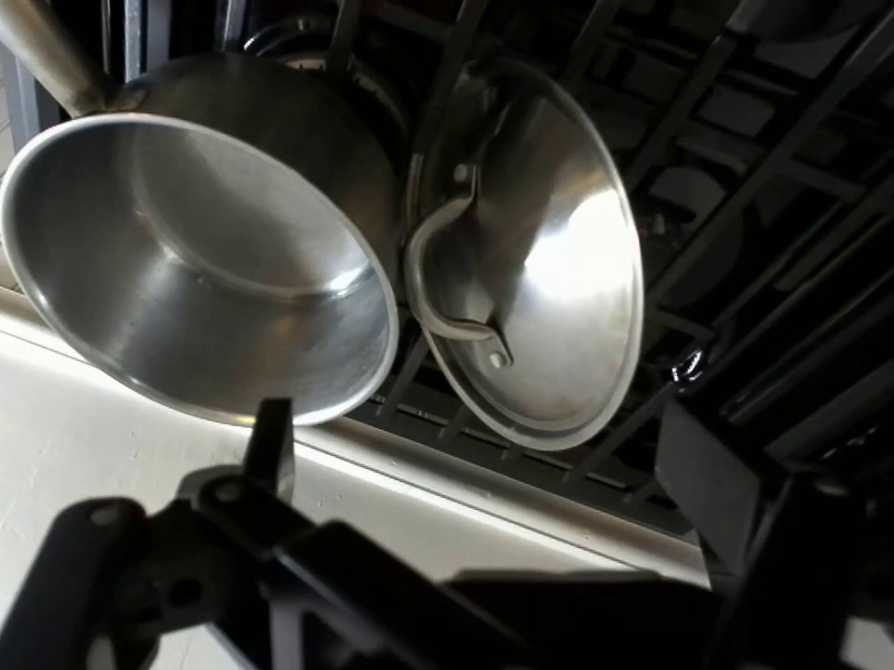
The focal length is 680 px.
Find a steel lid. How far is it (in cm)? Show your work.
Location: (542, 280)
Edges: (412, 226), (643, 284)
Span in pixels = √((643 − 412)² + (284 − 226)²) = 238 px
Physical span ≈ 10.7 cm
Depth = focal length × physical span ÷ span in pixels = 680 × 10.7 ÷ 238 = 30.6 cm
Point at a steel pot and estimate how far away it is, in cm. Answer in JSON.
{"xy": [197, 243], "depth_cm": 42.2}
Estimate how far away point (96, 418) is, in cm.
56.4
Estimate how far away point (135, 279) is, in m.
0.403
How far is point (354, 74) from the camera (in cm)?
36.8
